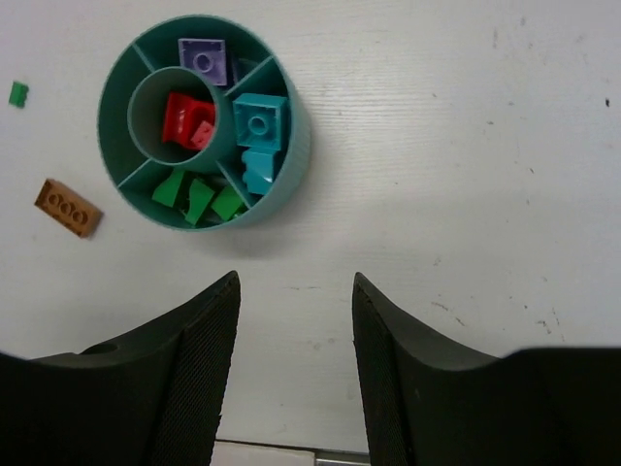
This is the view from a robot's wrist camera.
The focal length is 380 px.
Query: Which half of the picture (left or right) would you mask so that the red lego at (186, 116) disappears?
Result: left
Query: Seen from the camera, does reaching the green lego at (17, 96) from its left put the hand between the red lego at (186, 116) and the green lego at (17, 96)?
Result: no
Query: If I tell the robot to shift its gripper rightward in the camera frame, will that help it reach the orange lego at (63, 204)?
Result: no
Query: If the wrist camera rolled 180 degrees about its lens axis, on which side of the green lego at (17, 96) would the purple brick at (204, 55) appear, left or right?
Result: left
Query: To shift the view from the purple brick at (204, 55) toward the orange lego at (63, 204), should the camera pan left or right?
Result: left
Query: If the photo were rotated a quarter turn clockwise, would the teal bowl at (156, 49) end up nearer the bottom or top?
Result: top
